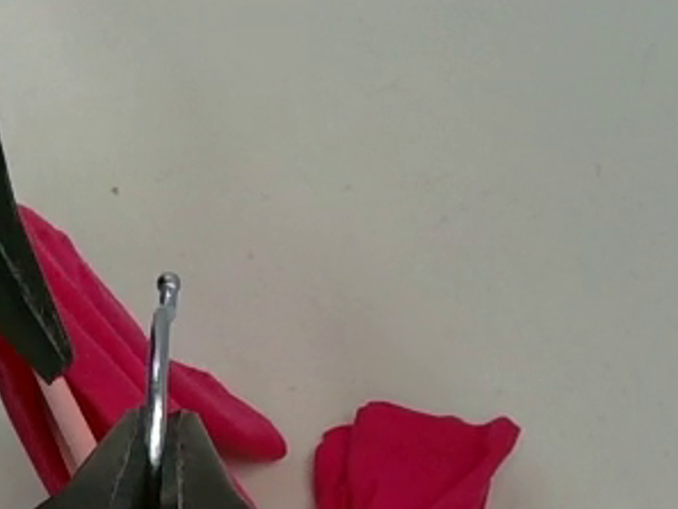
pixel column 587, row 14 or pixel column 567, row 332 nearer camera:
pixel column 567, row 332
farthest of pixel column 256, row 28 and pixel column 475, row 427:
pixel column 256, row 28
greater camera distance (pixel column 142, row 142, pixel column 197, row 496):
pixel column 142, row 142
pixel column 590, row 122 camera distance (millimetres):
646
